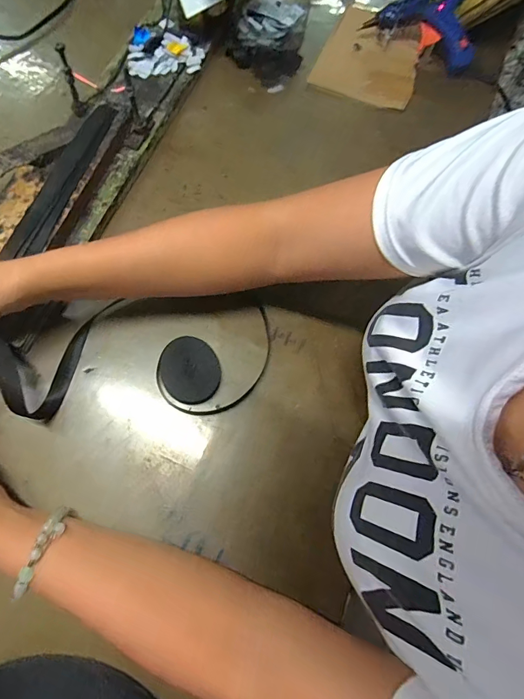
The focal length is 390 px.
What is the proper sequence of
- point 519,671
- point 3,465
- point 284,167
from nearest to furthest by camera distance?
1. point 519,671
2. point 3,465
3. point 284,167

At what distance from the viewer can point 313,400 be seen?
15.12 inches

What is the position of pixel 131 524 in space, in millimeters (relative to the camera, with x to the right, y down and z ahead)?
(-115, 147, 324)

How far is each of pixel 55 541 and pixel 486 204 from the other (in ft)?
1.134

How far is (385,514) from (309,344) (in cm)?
18.2

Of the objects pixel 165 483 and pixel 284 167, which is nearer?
pixel 165 483

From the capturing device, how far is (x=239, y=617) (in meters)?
0.269

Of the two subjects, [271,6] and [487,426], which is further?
[271,6]

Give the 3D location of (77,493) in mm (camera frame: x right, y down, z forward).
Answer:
(-164, 124, 323)

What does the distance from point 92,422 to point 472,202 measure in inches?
13.03

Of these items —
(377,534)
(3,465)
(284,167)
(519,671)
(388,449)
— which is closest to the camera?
(519,671)

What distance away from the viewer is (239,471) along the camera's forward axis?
0.361 meters

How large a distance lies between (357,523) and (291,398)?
5.36 inches

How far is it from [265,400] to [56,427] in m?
0.196

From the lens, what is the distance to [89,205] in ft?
1.271

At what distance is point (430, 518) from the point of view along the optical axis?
0.758 ft

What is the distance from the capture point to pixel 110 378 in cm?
36.0

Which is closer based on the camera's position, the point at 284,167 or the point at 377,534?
the point at 377,534

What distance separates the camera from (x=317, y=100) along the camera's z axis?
0.505 metres

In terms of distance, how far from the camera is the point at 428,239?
0.251 meters

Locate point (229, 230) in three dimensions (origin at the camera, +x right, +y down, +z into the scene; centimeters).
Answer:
(-3.0, -9.4, 30.1)

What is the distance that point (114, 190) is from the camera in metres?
0.402

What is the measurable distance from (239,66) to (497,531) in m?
0.561
